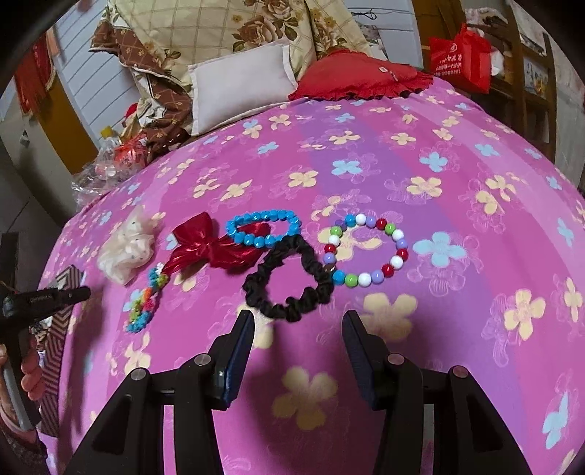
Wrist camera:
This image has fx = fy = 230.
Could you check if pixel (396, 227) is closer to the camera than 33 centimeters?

Yes.

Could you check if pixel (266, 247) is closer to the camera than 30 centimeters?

Yes.

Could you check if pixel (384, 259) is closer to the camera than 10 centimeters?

No.

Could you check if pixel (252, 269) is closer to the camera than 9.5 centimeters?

No.

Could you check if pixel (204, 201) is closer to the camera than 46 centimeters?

Yes.

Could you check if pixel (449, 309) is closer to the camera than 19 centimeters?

Yes.

